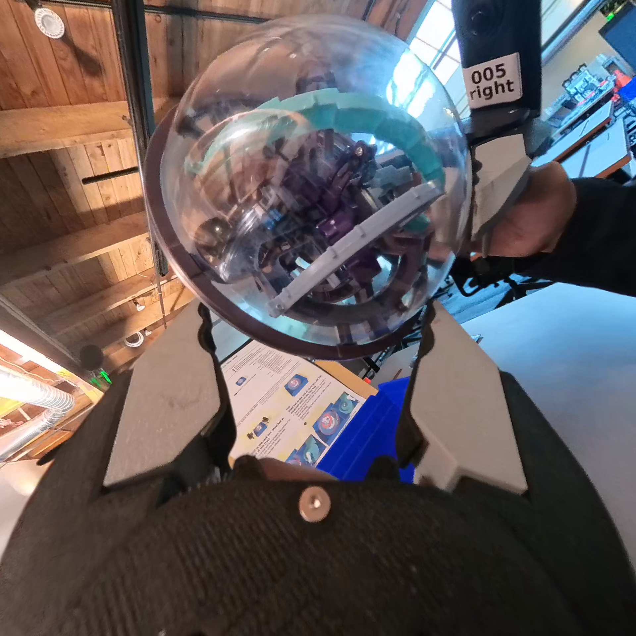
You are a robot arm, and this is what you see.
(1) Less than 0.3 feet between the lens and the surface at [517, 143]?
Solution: no
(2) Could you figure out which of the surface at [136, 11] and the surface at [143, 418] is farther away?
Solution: That's the surface at [136, 11].
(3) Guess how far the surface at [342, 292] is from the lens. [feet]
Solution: About 0.4 feet.
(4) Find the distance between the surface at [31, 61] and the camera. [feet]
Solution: Roughly 5.4 feet from the viewpoint.
